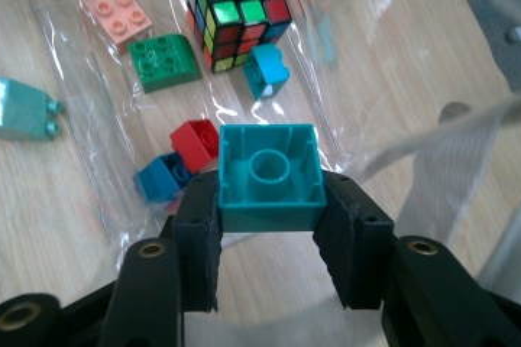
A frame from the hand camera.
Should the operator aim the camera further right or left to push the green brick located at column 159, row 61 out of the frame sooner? right
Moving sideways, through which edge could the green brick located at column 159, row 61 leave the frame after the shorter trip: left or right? left
